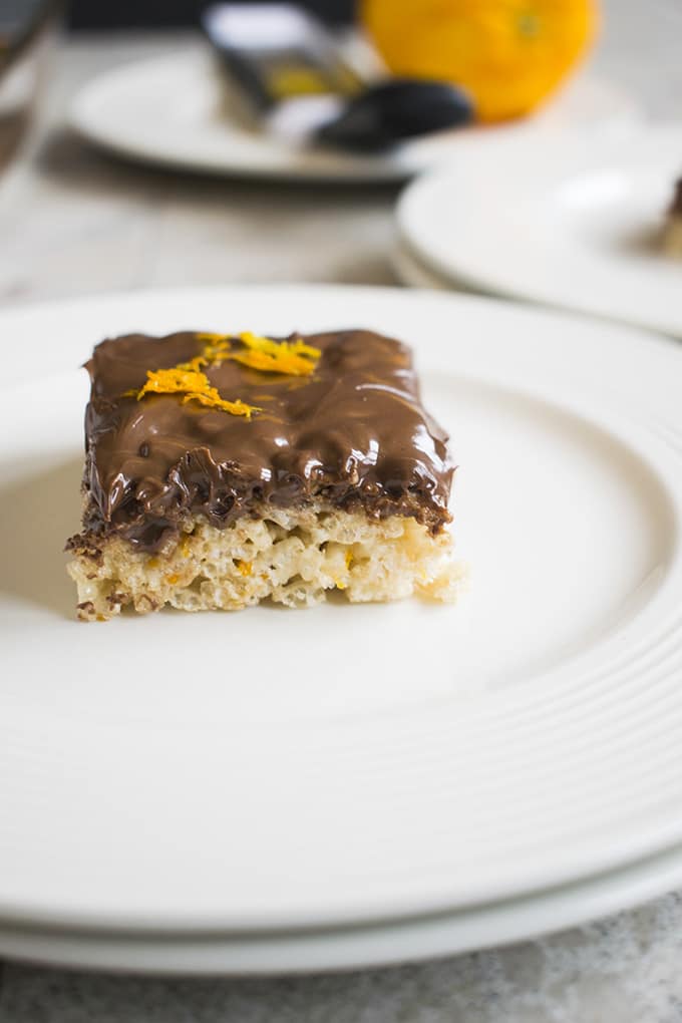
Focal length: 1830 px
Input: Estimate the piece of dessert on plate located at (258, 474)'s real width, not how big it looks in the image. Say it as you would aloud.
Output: six centimetres
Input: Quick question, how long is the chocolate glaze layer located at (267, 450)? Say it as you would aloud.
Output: six centimetres
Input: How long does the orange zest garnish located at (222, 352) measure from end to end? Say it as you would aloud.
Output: four centimetres
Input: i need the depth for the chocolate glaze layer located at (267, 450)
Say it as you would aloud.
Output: thirty-one centimetres
